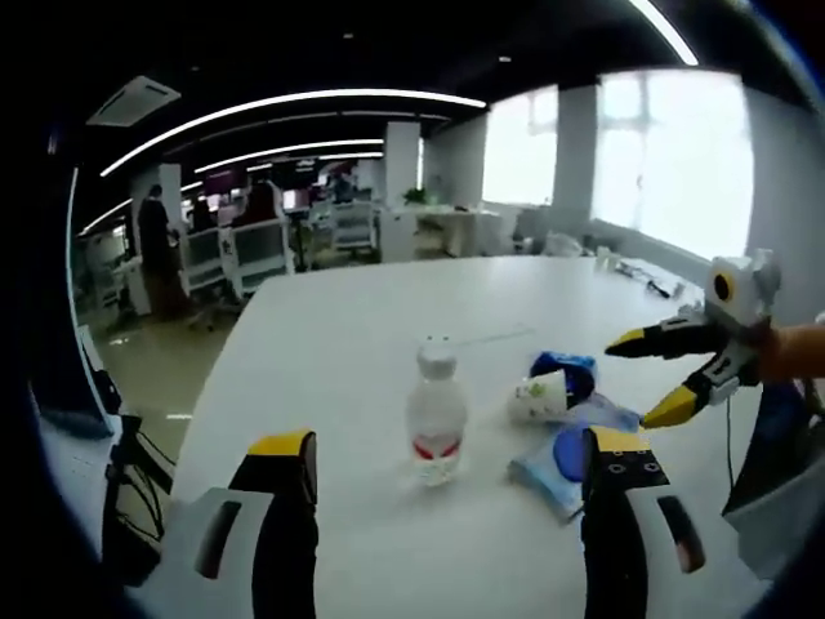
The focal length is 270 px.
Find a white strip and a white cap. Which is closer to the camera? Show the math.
White strip: pixel (344, 90), depth ≈ 270.8 cm
White cap: pixel (436, 355), depth ≈ 21.0 cm
Comparison: 21.0 < 270.8
Closer: white cap
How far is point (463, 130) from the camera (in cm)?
433.9
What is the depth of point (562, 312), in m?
0.711
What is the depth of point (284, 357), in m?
0.476
